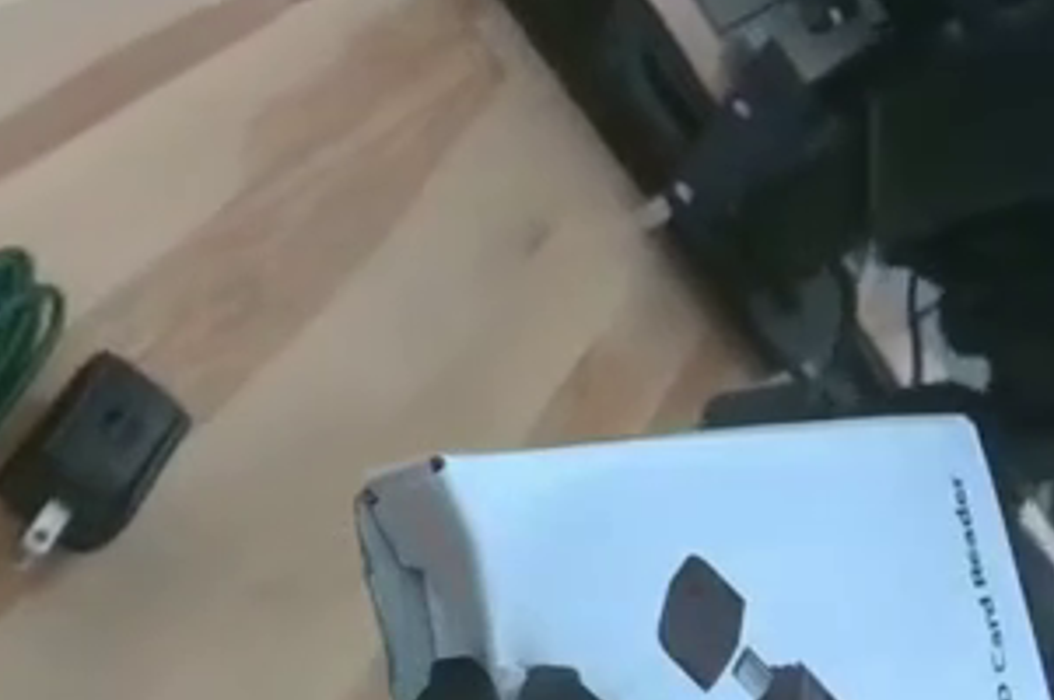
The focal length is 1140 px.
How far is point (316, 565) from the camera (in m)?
0.35
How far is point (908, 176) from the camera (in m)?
0.21
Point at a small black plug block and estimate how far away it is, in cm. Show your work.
Location: (103, 446)
Endpoints: (23, 548), (153, 383)
Span in pixels = sqrt((153 - 23)^2 + (548 - 383)^2) = 210 px
Actual span ≈ 5.4 cm
Distance = focal length * actual span / span in pixels = 1140 * 5.4 / 210 = 29.3 cm
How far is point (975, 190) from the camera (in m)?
0.20
